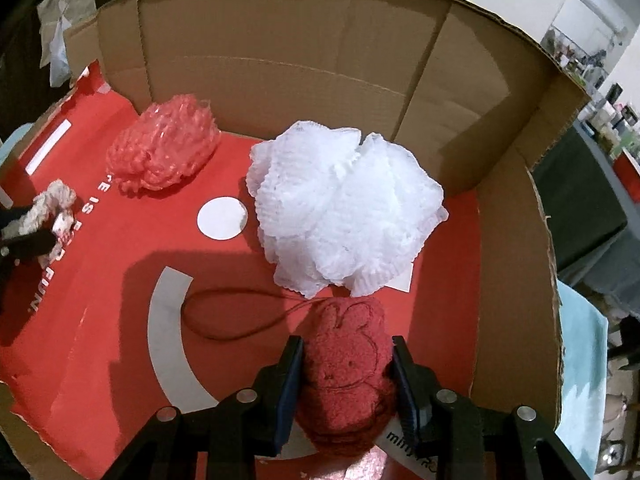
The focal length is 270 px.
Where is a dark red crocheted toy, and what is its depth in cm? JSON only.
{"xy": [346, 400], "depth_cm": 8.9}
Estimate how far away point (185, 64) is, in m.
0.129
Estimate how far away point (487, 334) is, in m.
0.115
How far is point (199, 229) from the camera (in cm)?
14.3
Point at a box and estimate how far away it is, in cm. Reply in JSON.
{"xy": [432, 73], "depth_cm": 11.3}
